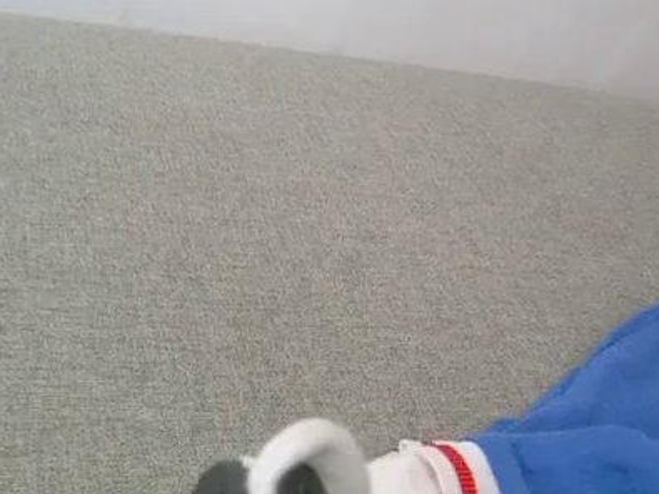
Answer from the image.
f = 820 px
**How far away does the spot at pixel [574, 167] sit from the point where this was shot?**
40.0 cm

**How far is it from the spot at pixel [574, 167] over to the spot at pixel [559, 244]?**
7.6 cm

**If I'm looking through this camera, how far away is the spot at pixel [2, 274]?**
23.8 cm

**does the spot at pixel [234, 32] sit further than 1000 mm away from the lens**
no

